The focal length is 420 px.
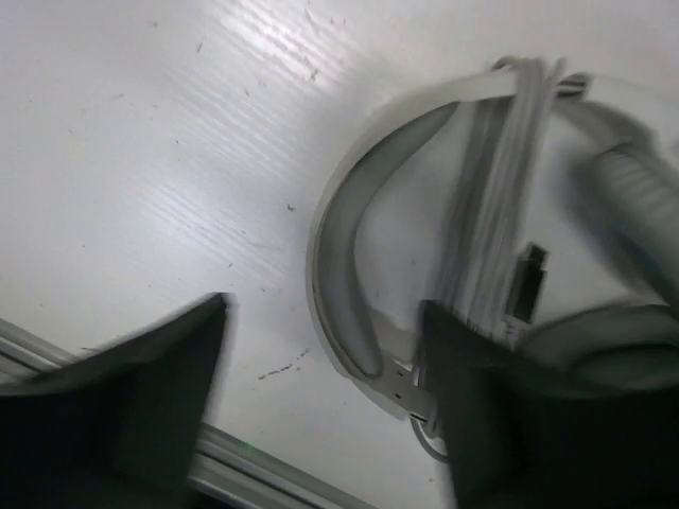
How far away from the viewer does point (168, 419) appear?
102 mm

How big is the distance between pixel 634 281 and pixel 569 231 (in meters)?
0.05

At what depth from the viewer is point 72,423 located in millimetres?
66

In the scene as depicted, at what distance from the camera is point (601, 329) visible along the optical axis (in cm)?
23.4

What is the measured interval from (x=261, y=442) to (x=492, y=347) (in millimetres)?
236

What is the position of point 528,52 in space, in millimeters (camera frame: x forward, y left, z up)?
(201, -92, 100)

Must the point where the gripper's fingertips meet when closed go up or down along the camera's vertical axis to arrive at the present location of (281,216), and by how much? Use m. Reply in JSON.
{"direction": "up", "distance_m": 0.040}

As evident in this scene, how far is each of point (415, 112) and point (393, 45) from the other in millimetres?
51

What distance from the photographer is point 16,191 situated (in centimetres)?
22.7

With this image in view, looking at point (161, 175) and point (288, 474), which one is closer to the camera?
point (161, 175)

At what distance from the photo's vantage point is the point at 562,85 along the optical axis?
16.6cm

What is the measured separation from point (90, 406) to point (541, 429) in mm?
73

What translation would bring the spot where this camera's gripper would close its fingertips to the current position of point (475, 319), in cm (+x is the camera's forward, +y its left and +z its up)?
(4.6, -7.0, -1.2)

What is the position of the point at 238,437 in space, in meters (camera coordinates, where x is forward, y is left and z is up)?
(0.286, 0.070, -0.123)

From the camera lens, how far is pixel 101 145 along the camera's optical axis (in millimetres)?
218

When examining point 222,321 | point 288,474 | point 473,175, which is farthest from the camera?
point 288,474

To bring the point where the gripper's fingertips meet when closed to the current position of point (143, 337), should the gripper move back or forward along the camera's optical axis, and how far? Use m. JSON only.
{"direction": "back", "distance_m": 0.047}

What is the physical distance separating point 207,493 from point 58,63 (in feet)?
0.95

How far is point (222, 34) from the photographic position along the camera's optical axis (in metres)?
0.20

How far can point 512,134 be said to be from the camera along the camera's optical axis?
0.548 feet

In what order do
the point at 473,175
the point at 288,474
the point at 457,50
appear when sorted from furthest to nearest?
1. the point at 288,474
2. the point at 473,175
3. the point at 457,50

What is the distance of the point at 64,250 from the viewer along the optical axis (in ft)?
0.78

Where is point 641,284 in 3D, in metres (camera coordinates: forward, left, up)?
(0.242, -0.177, -0.015)

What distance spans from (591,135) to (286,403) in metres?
0.24

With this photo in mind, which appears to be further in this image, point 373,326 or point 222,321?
point 373,326

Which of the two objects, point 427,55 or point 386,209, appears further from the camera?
point 386,209

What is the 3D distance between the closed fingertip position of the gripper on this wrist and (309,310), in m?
0.10
